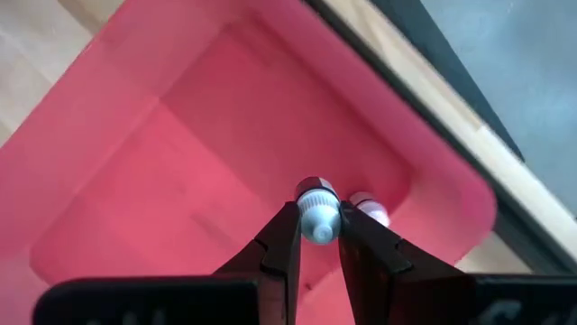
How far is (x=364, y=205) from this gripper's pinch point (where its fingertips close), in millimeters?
63

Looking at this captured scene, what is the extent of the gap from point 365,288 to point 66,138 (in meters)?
0.220

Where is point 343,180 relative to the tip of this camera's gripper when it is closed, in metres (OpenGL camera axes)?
(0.024, 0.007, -0.092)

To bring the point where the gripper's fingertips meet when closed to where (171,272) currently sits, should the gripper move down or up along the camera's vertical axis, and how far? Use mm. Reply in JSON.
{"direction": "down", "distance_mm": 60}

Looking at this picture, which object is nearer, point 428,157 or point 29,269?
point 428,157

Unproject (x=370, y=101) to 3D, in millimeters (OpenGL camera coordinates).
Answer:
(47, 38, -178)

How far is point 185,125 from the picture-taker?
0.196 m

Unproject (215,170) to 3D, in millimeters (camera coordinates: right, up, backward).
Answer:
(-53, -5, -200)

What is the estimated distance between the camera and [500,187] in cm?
17.6

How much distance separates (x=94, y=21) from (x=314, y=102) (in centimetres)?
15.5

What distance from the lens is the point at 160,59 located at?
0.191m

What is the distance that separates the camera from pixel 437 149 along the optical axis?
16.0 centimetres

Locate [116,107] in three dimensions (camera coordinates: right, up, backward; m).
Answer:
(-0.119, 0.038, -0.196)

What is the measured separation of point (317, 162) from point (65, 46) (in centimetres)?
18.6

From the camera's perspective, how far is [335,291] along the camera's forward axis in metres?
0.206

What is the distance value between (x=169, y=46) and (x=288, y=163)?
110mm

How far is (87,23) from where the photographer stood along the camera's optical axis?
7.50 inches

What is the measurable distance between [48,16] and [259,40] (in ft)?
0.461

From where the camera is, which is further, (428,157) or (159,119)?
(159,119)

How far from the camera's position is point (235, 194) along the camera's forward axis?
0.203m

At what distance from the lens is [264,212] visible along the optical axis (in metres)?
0.205

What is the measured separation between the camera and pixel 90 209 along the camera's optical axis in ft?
0.670

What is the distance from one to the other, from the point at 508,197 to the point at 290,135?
13.9 cm

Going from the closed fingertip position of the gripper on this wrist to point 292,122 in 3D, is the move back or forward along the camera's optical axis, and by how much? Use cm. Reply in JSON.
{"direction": "forward", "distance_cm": 8.6}
